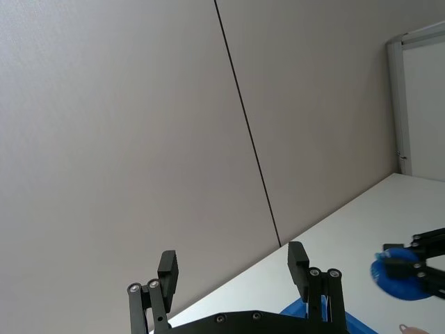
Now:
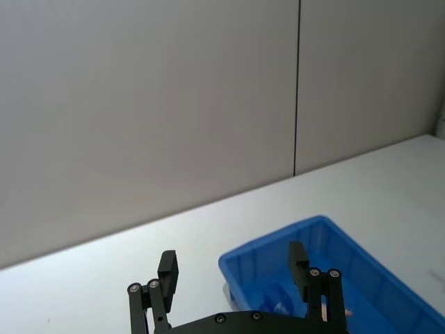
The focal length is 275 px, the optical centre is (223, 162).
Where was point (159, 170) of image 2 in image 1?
[140, 275]
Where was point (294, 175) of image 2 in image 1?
[280, 245]
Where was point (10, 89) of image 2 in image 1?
out of view
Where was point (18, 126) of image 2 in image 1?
out of view
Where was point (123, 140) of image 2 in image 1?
[97, 256]
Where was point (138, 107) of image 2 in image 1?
[108, 219]
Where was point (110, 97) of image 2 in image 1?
[78, 216]
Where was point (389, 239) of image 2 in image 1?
[387, 299]
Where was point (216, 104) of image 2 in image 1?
[185, 197]
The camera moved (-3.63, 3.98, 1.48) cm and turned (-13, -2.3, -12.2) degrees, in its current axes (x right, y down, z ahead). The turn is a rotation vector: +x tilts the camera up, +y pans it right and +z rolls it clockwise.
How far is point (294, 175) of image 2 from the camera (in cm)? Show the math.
In image 1: (280, 245)
Lens distortion: small
Corrected for the turn = (280, 245) rotated by (13, 2.3, 12.2) degrees = (277, 192)
Parallax in x = 277 - 294 = -17 px
Pixels from centre = 277 - 223 = 54 px
Depth = (focal length * move right - pixels from centre * move ahead) / parallax = (275 * (-3.63) - 54 * 1.48) / (-17) = (-998.25 - 79.92) / (-17) = -1078.17 / (-17) = 63.4 cm
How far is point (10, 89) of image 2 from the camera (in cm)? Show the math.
In image 1: out of view, so can't triangulate
Estimated depth ≈ 36.2 cm
